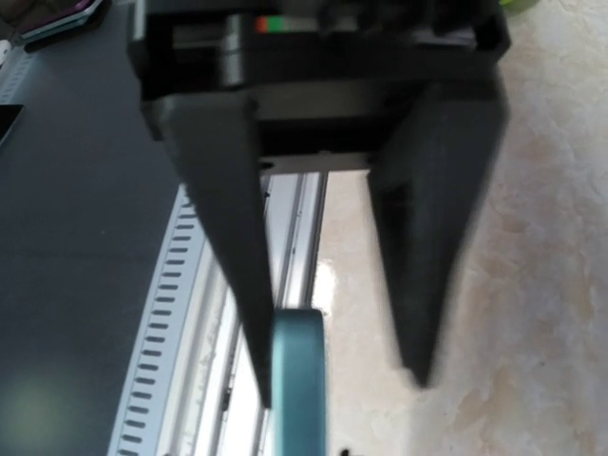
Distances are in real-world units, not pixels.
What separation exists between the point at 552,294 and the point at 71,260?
395 mm

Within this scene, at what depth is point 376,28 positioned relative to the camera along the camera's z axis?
11.2cm

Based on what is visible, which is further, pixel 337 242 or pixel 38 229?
pixel 38 229

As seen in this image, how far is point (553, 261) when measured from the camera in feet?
1.002

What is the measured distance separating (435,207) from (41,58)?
0.705 metres

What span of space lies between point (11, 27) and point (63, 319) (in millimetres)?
600

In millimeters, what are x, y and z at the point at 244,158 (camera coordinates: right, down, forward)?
(-12, -15, 105)

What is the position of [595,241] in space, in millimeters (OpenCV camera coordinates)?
(204, 9, 303)

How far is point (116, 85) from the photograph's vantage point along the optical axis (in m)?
0.536

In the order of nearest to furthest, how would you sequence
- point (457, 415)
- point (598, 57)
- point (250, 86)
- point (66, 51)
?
point (250, 86) < point (457, 415) < point (598, 57) < point (66, 51)

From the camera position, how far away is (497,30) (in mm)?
120

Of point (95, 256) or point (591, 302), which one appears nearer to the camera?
point (591, 302)

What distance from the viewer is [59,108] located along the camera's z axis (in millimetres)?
549

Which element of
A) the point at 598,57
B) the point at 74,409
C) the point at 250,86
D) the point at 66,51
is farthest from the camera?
the point at 66,51

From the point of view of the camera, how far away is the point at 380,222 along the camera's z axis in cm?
15.5

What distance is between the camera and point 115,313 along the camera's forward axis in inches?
14.87

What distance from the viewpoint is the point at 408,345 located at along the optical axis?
0.130m

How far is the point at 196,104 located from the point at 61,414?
0.341 meters

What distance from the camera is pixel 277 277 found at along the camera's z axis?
0.357 m

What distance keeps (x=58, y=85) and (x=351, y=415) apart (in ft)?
1.774

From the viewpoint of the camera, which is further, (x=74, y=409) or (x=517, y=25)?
(x=517, y=25)

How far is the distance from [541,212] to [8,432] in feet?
1.490

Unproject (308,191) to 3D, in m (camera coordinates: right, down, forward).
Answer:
(0.007, -0.030, 0.388)
